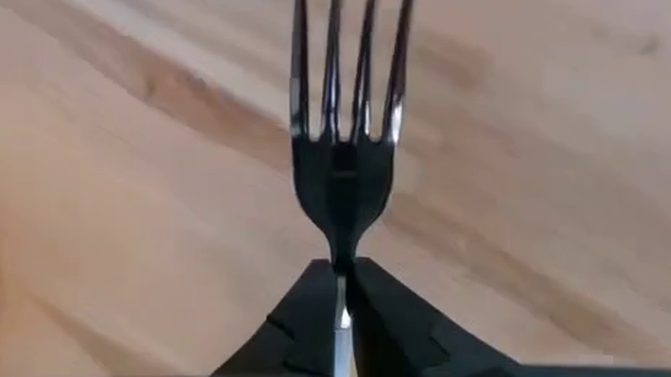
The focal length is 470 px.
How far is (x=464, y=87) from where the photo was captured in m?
0.119

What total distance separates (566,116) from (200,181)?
100mm

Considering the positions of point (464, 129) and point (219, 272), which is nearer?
point (464, 129)

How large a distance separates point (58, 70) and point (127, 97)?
0.087 ft

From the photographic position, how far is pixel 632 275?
0.396 ft

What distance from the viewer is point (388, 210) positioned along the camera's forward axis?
13.0 centimetres

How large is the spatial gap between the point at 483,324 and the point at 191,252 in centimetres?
8.9

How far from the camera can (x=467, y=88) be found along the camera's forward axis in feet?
0.392

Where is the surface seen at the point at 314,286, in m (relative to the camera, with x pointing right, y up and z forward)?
(-0.004, -0.018, 0.087)

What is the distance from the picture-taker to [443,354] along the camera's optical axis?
64 millimetres

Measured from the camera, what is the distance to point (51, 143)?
0.486 ft

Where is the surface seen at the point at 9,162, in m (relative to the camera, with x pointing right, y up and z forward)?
(-0.113, 0.009, 0.153)

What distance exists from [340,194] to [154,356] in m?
0.103

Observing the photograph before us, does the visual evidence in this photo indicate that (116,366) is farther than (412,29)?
Yes

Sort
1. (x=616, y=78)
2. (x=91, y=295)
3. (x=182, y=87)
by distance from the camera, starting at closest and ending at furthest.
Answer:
1. (x=616, y=78)
2. (x=182, y=87)
3. (x=91, y=295)

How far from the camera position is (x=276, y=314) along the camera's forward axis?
0.075m

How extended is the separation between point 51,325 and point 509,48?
177mm

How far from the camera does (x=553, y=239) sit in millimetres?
123

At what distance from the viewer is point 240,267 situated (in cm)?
14.3

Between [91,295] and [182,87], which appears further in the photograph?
[91,295]

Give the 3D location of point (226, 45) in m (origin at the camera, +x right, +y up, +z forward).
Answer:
(-0.031, 0.040, 0.130)

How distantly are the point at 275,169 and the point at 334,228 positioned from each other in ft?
0.131

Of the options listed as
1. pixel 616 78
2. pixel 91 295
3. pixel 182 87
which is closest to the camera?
pixel 616 78
